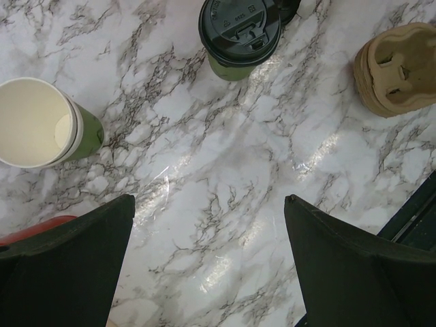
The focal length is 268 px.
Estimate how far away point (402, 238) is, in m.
0.411
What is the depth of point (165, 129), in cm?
38.9
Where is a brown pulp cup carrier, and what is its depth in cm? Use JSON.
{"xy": [398, 68], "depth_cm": 37.3}
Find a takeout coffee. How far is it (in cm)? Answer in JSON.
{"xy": [238, 35], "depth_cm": 27.5}
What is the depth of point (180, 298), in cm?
39.3
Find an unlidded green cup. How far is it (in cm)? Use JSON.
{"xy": [41, 123], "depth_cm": 31.8}
